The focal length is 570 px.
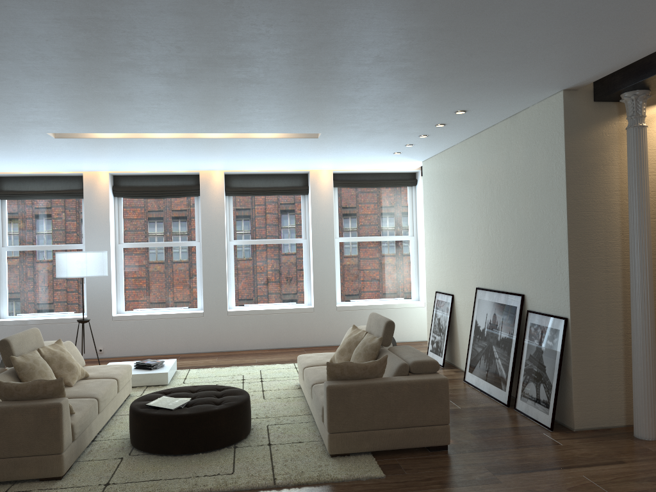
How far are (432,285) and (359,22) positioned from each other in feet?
19.0

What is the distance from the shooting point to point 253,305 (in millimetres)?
9816

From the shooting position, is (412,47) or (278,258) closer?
(412,47)

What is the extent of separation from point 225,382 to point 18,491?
129 inches

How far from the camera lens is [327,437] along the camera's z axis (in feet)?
14.6

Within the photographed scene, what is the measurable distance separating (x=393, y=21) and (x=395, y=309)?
6993 millimetres

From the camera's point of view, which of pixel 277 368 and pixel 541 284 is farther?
pixel 277 368

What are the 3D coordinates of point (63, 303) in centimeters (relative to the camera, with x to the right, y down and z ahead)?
(-439, 96, 942)

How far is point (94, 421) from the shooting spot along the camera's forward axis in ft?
16.5

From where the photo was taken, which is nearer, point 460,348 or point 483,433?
point 483,433

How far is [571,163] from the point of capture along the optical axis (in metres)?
5.00

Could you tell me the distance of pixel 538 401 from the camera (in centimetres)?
526

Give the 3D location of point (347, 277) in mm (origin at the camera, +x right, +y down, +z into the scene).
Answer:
(348, 553, 10112)

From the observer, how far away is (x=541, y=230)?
543 cm

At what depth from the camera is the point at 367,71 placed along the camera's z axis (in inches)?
170

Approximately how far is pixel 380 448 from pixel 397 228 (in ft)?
20.3

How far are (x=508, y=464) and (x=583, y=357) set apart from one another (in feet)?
4.34

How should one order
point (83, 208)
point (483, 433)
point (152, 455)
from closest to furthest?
point (152, 455), point (483, 433), point (83, 208)

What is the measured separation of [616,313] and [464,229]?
2.56 meters

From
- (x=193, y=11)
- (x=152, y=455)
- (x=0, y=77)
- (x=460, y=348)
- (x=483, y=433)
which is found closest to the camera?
(x=193, y=11)

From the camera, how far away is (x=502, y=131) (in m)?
6.18

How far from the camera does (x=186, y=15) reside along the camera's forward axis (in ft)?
10.5

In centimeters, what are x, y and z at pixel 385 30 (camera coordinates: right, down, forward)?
(36, -133, 352)
